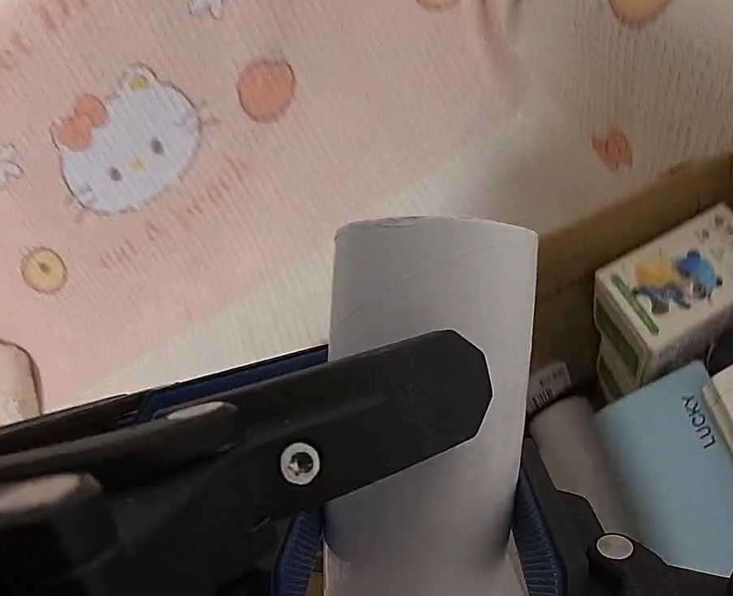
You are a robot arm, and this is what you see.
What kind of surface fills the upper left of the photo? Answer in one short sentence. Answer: It is a pink and cream textured fabric printed with a cartoon cat and small round shapes.
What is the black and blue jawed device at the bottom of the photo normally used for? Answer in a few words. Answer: Gripping and holding objects
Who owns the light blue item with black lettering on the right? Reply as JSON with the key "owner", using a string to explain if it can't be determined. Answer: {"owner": "can't tell from the photo"}
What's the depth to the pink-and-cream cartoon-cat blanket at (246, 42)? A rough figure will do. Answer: Around 16 inches
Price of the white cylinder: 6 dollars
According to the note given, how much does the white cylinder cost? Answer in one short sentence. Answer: The white cylinder costs 6 dollars.
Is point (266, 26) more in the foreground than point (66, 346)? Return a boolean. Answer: True
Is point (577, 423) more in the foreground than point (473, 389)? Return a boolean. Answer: False
